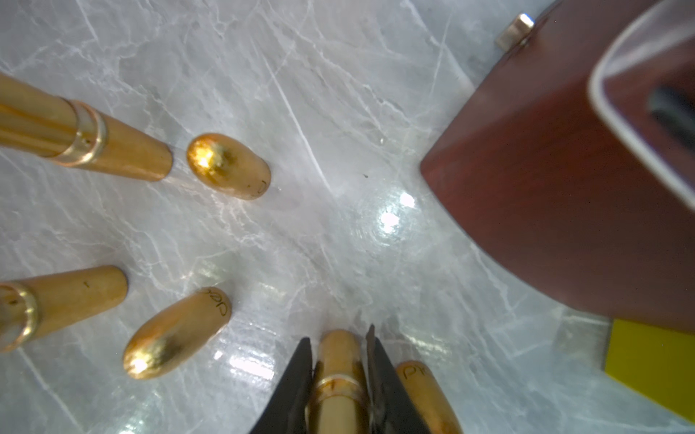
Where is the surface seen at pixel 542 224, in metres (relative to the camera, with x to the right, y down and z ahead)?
(0.057, 0.002, 0.073)

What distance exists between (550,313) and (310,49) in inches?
6.03

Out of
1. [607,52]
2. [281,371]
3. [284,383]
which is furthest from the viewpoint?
[281,371]

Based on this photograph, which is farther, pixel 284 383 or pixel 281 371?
pixel 281 371

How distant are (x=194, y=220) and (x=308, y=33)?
0.312 ft

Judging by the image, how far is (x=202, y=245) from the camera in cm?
10.7

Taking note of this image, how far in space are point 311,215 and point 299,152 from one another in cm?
2.7

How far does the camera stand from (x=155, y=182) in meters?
0.107

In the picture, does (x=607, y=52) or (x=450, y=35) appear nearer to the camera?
(x=607, y=52)

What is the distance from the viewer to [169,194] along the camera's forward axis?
0.107 m

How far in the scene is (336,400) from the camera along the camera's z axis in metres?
0.068

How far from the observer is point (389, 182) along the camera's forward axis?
110 mm

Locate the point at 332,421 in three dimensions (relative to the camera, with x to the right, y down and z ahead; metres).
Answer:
(-0.004, 0.048, 0.062)

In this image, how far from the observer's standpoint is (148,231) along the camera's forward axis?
0.107 meters

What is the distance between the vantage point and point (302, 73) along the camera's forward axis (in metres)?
0.110

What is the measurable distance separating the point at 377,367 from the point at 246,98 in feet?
0.375

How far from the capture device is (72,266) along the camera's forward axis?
0.105 metres

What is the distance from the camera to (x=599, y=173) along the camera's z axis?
5.2 centimetres

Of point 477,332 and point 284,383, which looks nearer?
point 284,383

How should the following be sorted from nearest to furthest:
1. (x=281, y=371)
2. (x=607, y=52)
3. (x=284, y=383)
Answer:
(x=607, y=52) < (x=284, y=383) < (x=281, y=371)

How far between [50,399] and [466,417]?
181 millimetres

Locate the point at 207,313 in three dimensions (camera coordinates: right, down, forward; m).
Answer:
(-0.053, 0.034, 0.091)

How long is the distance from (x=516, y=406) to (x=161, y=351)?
0.139 metres
